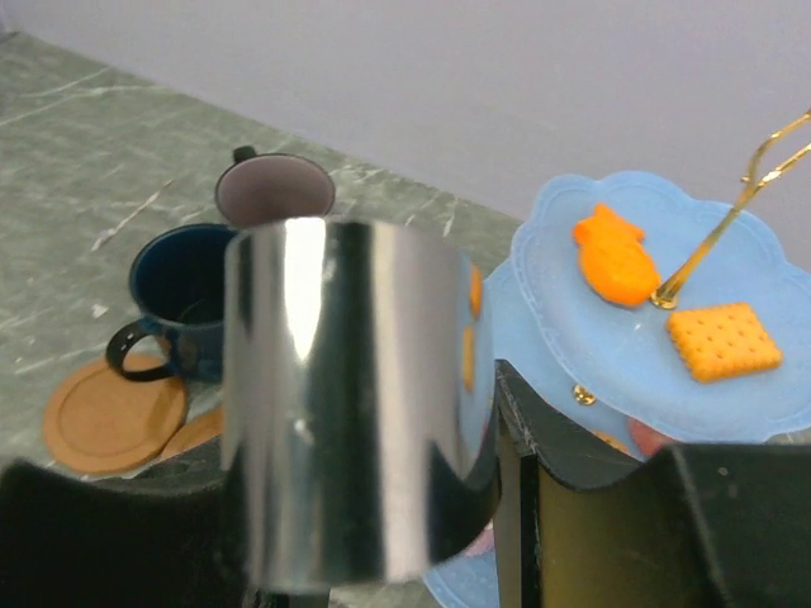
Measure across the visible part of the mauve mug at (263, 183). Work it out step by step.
True size ≈ 8.6 cm
Opposite edges: (215, 192), (327, 173)
Size in pixels = sqrt((327 - 215)^2 + (192 - 173)^2) = 114 px
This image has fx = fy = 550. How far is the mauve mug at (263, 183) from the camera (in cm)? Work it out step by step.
Depth = focal length * true size / size in pixels = 550 * 8.6 / 114 = 41.5 cm
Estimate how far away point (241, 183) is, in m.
0.435
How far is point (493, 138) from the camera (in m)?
0.525
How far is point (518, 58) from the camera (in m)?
0.465
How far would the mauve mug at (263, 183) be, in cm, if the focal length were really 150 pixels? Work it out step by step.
Depth = focal length * true size / size in pixels = 150 * 8.6 / 114 = 11.3 cm
